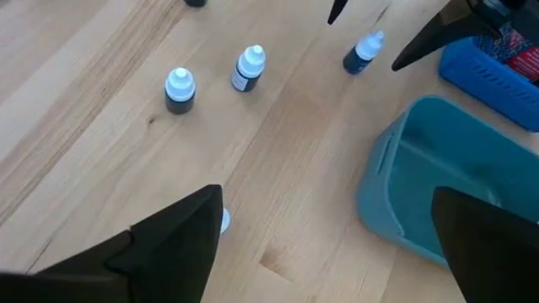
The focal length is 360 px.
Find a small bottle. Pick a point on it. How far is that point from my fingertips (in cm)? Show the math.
Where the fingertips would meet: at (331, 201), depth ≈ 10.9 cm
Small bottle: at (361, 55), depth ≈ 28.6 cm
Ahead = object depth - fingertip depth = 28.6 - 10.9 = 17.7 cm
Right of the fingertips ≈ 4.1 cm
Down from the fingertips ≈ -8.8 cm
Total distance = sqrt(ahead^2 + right^2 + down^2) = sqrt(17.7^2 + 4.1^2 + (-8.8)^2) = 20.2 cm
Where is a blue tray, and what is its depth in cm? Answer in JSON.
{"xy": [438, 149], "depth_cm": 29.9}
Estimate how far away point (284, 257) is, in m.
0.245
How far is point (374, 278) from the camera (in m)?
0.263
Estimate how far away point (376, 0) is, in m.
0.344
